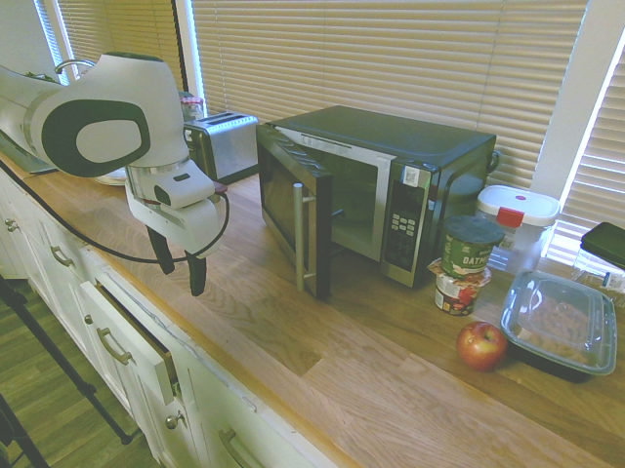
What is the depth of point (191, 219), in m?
0.502
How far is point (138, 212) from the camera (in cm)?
61.3
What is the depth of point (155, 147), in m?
0.489
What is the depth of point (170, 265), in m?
0.664
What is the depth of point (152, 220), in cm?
58.7
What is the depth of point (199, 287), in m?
0.610
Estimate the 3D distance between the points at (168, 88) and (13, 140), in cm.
19.8
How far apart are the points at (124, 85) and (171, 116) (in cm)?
6.3
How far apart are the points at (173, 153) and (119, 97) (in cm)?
9.3
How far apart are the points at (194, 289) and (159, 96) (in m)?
0.286
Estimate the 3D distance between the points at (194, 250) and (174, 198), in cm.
8.0
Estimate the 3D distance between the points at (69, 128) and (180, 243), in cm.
20.6
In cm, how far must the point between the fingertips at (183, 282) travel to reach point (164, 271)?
4.1
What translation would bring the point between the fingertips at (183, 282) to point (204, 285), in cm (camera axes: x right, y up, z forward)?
4.4, -0.1, -2.9
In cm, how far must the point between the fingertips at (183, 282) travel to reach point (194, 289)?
5.4
